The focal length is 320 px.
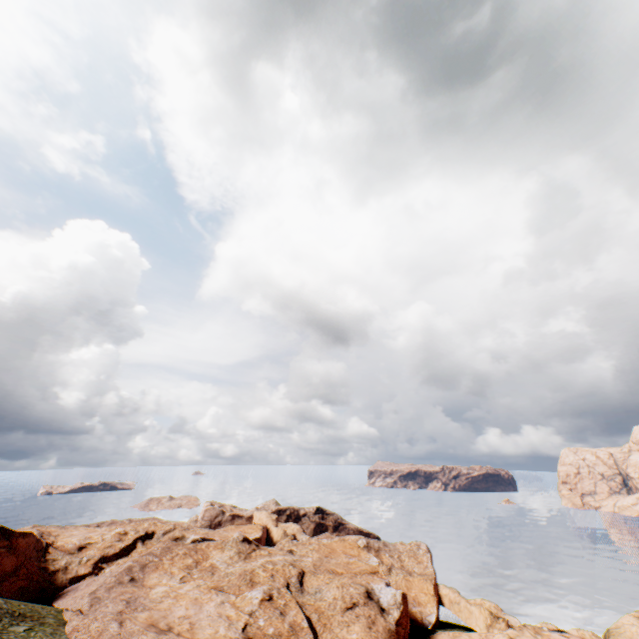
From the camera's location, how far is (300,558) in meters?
48.7

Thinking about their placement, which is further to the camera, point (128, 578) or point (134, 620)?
point (128, 578)

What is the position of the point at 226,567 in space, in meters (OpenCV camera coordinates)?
(-13.71, 36.43, 46.91)

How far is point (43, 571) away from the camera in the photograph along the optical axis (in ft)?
143

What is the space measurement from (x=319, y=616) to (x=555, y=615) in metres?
50.3

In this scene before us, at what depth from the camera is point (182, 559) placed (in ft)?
157

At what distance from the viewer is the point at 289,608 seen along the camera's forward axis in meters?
33.3

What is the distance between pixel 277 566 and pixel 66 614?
22.0 m

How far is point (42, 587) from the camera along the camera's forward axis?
41.5 metres

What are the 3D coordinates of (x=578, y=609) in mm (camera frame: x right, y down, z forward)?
(46578, 52142, 57438)

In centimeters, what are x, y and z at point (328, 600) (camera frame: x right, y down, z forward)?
(107, 3164, 3597)

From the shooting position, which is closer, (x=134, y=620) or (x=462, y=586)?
(x=134, y=620)

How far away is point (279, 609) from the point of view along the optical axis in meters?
33.0

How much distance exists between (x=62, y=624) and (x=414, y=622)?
151 ft

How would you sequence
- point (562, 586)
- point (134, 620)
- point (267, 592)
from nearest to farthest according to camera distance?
1. point (134, 620)
2. point (267, 592)
3. point (562, 586)

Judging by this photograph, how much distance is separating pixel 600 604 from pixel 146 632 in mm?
79237

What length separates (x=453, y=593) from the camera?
51.4 m

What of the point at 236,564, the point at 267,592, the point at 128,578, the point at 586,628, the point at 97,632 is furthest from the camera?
the point at 586,628

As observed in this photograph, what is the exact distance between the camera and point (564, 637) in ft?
80.6

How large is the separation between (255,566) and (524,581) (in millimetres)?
65310

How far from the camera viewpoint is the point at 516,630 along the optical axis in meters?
25.6

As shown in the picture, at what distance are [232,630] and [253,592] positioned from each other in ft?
16.6

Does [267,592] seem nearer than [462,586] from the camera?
Yes
